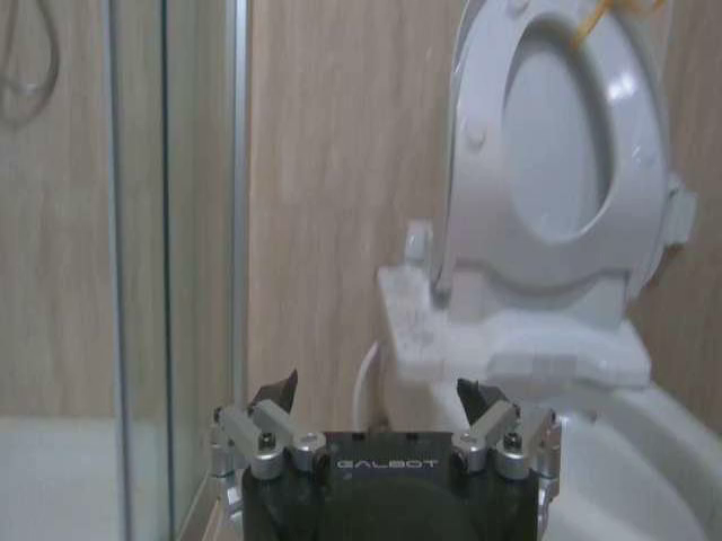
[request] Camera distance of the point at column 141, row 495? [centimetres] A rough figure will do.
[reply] 59 centimetres
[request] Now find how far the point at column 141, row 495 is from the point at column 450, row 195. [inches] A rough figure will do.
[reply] 24 inches
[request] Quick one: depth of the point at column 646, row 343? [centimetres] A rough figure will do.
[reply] 101 centimetres
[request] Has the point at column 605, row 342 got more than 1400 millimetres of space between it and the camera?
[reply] No
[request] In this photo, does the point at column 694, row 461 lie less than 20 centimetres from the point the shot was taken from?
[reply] No
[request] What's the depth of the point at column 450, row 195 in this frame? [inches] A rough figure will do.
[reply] 24 inches
